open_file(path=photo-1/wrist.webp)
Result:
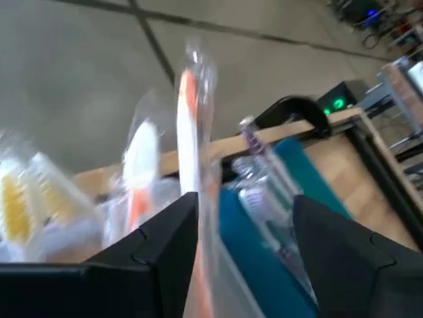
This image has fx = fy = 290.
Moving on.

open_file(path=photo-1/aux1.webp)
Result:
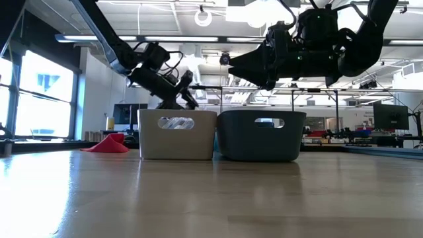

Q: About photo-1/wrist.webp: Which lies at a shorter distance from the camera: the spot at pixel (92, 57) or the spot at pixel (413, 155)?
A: the spot at pixel (92, 57)
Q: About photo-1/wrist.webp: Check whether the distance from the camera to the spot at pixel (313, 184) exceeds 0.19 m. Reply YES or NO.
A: YES
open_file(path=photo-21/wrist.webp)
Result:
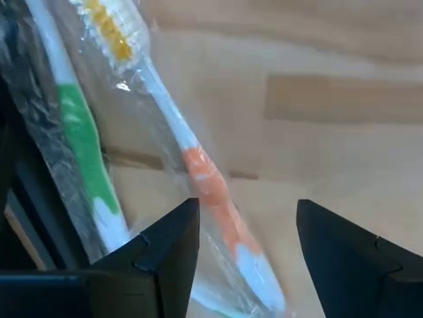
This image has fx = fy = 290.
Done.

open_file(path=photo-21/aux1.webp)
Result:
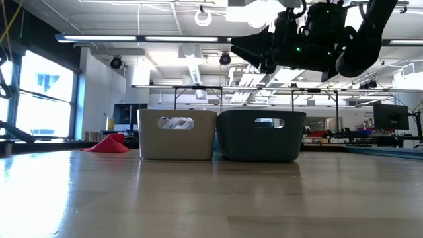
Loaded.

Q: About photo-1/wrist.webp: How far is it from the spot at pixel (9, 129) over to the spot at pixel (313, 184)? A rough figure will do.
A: 1.2 m
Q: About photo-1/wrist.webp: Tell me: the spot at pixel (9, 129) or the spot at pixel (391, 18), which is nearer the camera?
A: the spot at pixel (9, 129)
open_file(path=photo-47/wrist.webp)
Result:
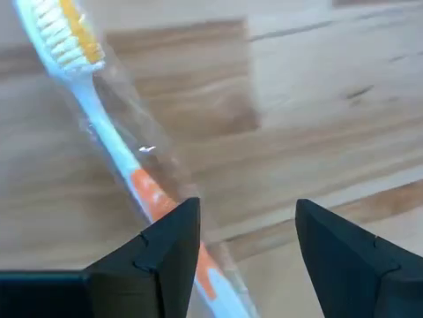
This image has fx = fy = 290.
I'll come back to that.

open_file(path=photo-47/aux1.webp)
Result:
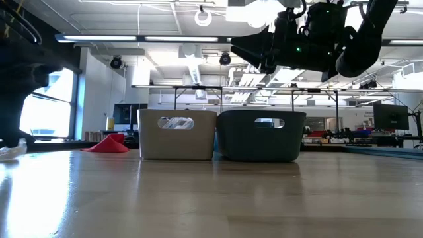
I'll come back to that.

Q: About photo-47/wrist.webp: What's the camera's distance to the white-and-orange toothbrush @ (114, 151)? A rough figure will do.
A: 0.1 m
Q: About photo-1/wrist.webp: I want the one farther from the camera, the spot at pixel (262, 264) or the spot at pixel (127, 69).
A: the spot at pixel (127, 69)
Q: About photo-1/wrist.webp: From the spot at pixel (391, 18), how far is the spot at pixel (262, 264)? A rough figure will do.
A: 6.3 m
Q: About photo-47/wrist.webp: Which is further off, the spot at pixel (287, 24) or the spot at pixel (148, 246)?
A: the spot at pixel (287, 24)
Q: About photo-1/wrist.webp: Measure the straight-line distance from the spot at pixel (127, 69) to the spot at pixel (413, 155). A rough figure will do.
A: 2.3 m
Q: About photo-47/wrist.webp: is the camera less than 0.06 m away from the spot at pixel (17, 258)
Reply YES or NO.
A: NO
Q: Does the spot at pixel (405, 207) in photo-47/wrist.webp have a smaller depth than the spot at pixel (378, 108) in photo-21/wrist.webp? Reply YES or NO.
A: NO
